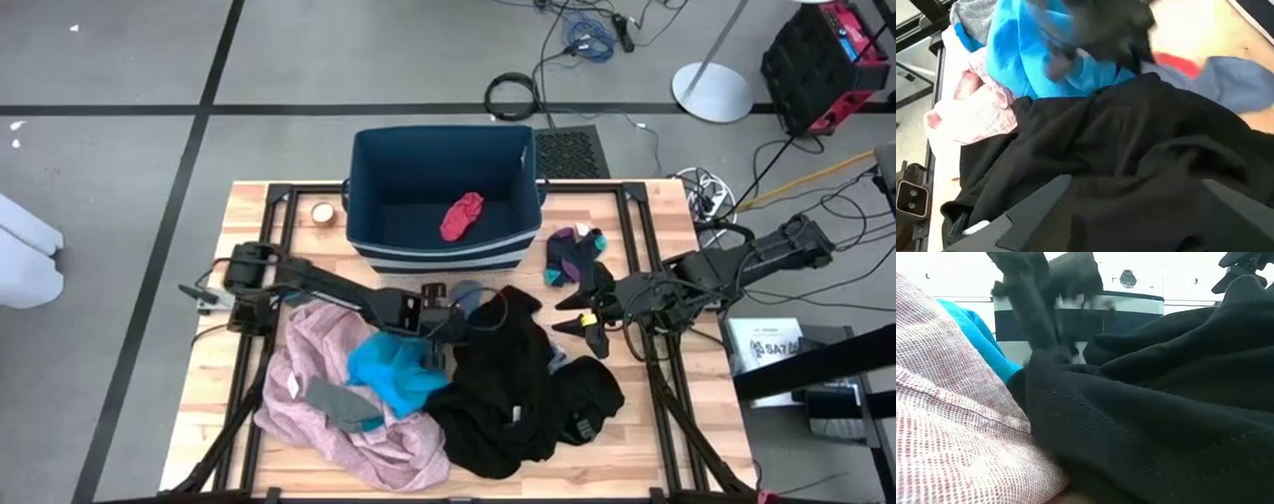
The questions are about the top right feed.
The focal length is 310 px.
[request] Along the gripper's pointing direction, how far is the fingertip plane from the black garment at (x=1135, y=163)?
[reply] 0.136 m.
